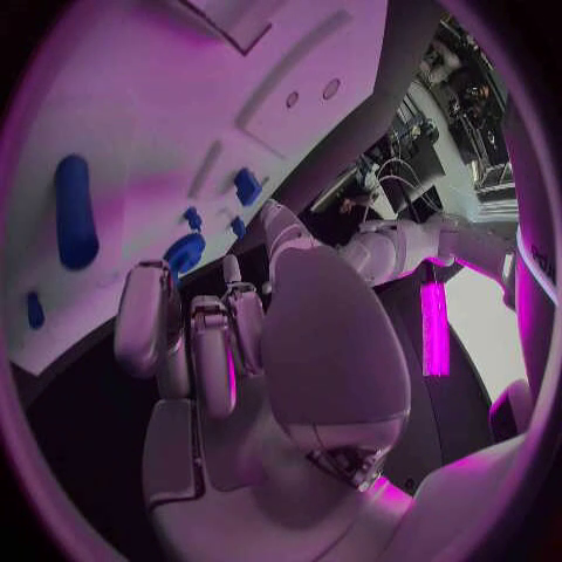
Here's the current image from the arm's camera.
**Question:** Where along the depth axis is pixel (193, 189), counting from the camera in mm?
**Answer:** 123

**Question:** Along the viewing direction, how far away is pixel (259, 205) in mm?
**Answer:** 274

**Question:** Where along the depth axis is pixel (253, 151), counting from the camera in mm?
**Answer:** 137

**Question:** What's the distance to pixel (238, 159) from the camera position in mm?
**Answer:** 133

